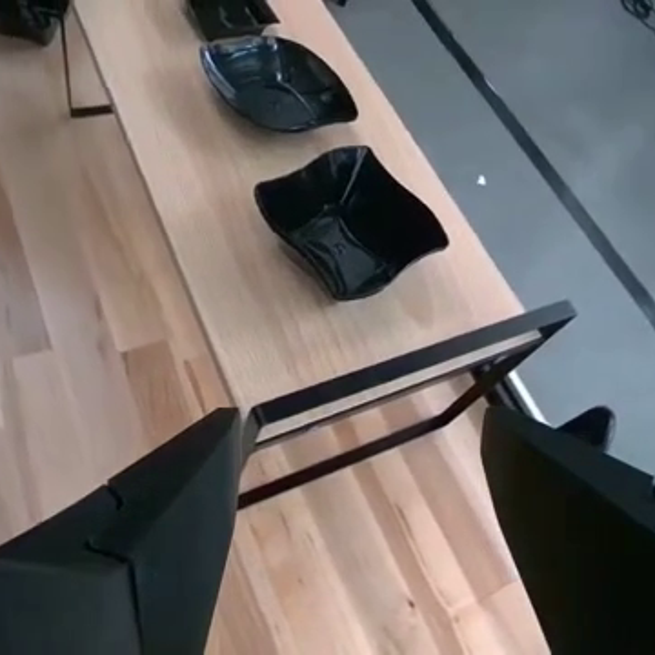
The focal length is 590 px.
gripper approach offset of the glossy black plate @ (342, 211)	27.4cm.
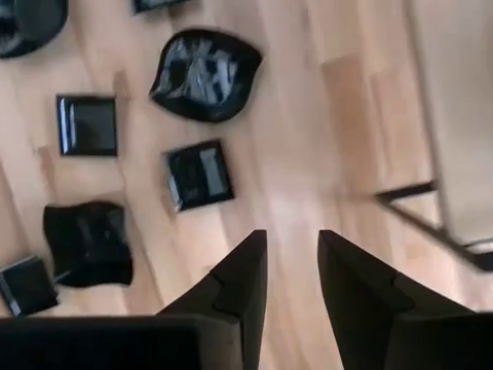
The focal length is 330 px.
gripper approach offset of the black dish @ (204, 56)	22.5cm.
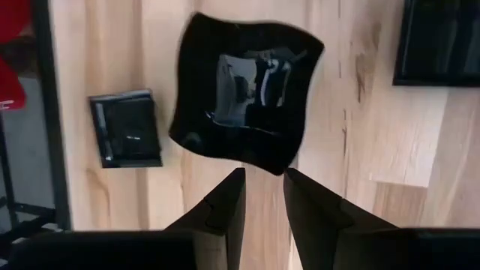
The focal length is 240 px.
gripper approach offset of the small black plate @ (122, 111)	10.2cm.
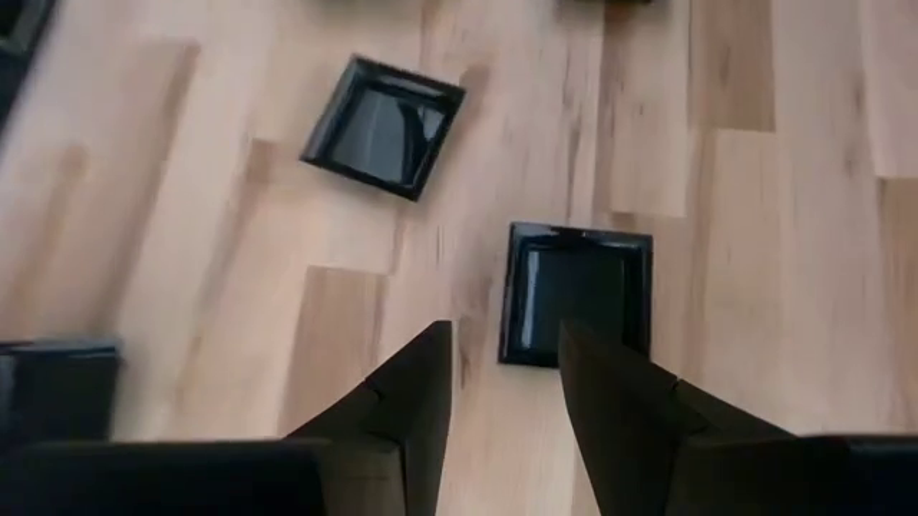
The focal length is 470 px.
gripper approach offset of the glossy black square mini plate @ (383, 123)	14.7cm.
